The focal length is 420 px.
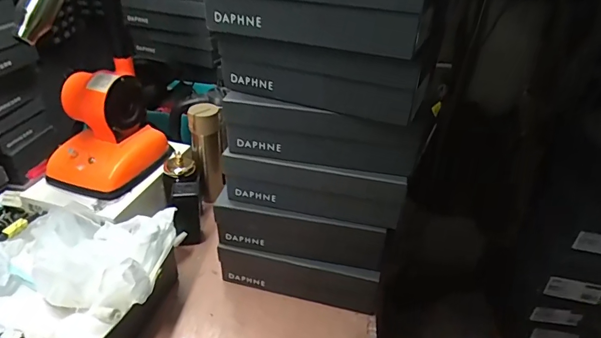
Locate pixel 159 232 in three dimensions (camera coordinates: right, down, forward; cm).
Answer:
(-23.8, 10.7, 70.8)

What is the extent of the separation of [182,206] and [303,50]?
428 millimetres

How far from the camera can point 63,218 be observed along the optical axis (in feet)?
2.511

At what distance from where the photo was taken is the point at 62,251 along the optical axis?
72.4cm

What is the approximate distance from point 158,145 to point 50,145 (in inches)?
14.23

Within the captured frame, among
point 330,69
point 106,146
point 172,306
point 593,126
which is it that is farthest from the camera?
point 593,126

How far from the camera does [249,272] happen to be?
784mm

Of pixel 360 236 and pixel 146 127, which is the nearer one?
pixel 360 236

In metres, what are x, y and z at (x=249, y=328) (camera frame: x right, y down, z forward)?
(-0.090, 0.280, 0.733)

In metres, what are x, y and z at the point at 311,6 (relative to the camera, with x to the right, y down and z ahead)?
(0.014, -0.201, 0.516)

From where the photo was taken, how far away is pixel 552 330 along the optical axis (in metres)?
0.926

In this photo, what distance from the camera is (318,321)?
744 millimetres

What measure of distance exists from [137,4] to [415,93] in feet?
3.100

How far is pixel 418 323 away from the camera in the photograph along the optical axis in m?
1.043

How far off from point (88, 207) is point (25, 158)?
14.26 inches

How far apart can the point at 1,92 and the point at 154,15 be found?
0.431m

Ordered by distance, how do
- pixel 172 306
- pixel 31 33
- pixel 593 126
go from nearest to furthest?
1. pixel 31 33
2. pixel 172 306
3. pixel 593 126

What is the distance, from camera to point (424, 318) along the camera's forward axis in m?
1.038

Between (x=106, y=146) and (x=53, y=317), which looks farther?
(x=106, y=146)

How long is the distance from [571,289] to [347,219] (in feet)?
1.652

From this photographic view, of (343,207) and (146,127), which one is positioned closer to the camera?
(343,207)

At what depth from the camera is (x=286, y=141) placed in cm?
63.9

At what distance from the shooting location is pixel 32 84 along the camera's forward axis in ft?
3.316
